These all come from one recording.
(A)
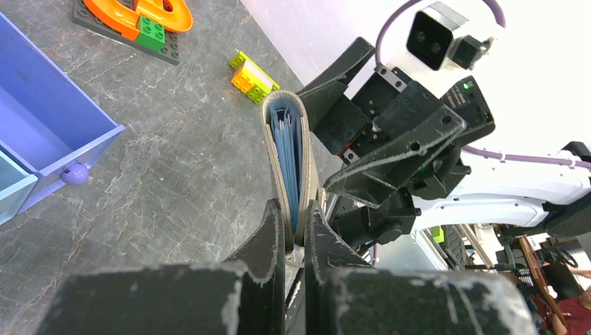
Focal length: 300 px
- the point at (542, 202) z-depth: 438 millimeters
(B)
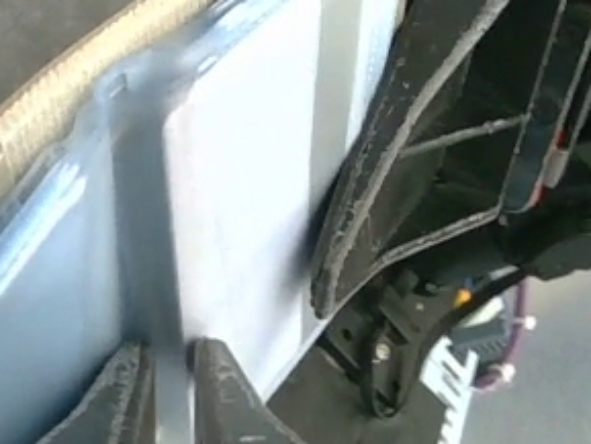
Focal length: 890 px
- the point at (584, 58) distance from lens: 214 millimeters
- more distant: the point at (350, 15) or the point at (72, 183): The point at (350, 15)
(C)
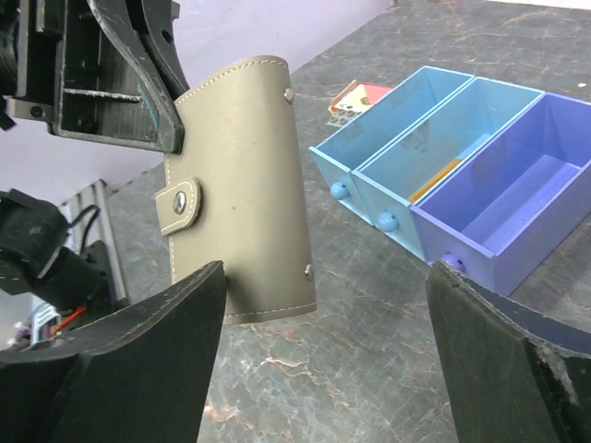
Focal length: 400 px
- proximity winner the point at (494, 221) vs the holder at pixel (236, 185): The holder at pixel (236, 185)
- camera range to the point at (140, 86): 197 millimeters
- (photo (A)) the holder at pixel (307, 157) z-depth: 135 millimeters
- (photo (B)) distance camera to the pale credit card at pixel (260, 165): 135 millimeters
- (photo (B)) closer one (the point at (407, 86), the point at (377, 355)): The point at (407, 86)
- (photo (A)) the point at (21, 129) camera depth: 259 millimeters
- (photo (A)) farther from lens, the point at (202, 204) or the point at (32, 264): The point at (202, 204)
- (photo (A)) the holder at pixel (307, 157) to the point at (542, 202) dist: 468 millimeters
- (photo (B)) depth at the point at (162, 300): 127 millimeters
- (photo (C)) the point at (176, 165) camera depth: 189 millimeters
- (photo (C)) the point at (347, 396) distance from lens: 301 millimeters
